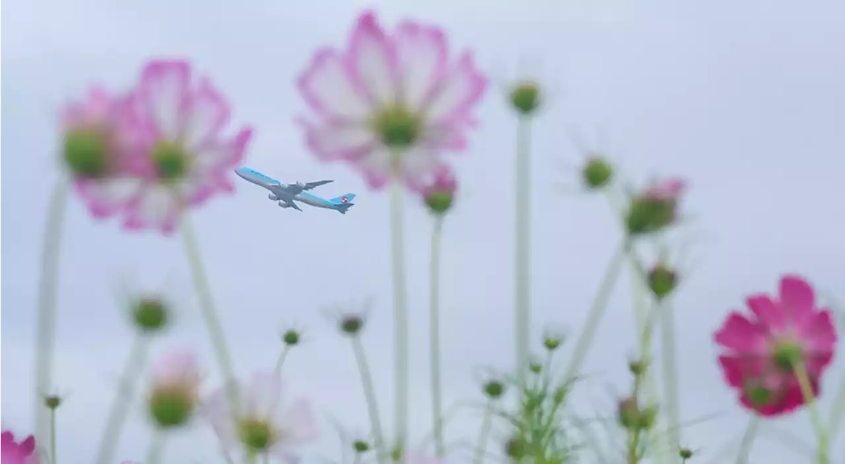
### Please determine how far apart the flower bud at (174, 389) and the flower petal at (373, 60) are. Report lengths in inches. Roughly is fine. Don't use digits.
six inches

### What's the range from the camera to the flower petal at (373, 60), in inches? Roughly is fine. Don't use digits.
twenty inches

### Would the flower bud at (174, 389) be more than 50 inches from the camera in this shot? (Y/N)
N

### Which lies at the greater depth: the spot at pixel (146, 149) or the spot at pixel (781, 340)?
the spot at pixel (781, 340)

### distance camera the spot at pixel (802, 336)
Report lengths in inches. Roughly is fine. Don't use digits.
twenty-eight inches

